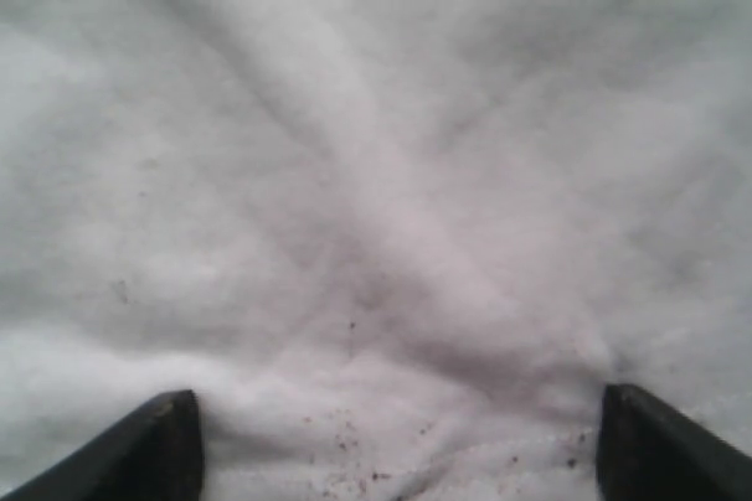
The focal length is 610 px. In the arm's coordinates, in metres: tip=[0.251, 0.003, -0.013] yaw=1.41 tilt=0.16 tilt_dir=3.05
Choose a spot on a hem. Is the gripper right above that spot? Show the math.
Hem: at (374, 497)
Where the gripper would land: (403, 432)
Error right in the image ≈ -0.006 m
Error up in the image ≈ -0.013 m
Image right, in the arm's axes = (cos(yaw), sin(yaw)) = (cos(1.41), sin(1.41)) = (0.160, 0.987)
Image up, in the arm's axes = (-sin(yaw), cos(yaw)) = (-0.987, 0.160)
Move = error right · image right + error up · image up = -0.006 · (0.160, 0.987) + (-0.013) · (-0.987, 0.160) = (0.012, -0.008) m
Target = tip + move = (0.251, 0.003) + (0.012, -0.008) = (0.263, -0.005) m
Length of the move = √(0.012² + (-0.008)²) = 0.014 m
Lined up (within 0.02 m)? 0.014 < 0.02, so yes
